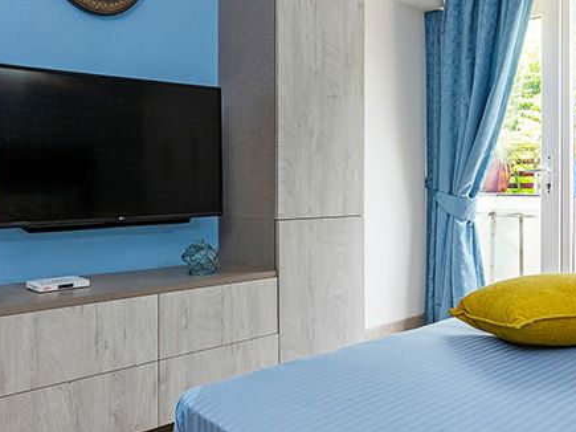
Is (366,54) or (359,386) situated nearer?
(359,386)

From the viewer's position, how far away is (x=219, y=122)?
3.15 meters

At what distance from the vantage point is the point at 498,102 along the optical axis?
3.96 metres

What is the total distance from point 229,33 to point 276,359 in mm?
1643

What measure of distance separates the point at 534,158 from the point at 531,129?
7.1 inches

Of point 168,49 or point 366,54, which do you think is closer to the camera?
point 168,49

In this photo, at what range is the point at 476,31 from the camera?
13.4 feet

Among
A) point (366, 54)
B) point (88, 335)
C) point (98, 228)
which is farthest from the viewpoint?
point (366, 54)

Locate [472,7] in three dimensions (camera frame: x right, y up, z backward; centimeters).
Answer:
(115, 132, -410)

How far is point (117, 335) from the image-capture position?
8.07 feet

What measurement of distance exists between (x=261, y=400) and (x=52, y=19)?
2.08 meters

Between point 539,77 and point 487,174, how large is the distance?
68 centimetres

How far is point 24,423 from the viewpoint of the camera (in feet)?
7.28

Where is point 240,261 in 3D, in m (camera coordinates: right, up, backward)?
(-0.25, -0.23, -3.31)

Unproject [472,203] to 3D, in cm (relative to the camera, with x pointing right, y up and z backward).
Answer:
(115, 9, -420)

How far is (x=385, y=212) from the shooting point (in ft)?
13.7

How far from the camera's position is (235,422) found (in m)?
1.18

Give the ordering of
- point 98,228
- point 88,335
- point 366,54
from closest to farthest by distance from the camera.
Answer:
point 88,335 < point 98,228 < point 366,54

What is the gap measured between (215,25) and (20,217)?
1522mm

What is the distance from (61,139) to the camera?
2512 mm

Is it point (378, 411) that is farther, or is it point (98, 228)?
point (98, 228)

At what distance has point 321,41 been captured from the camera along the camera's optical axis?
333 centimetres

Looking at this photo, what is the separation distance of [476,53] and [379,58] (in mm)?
588
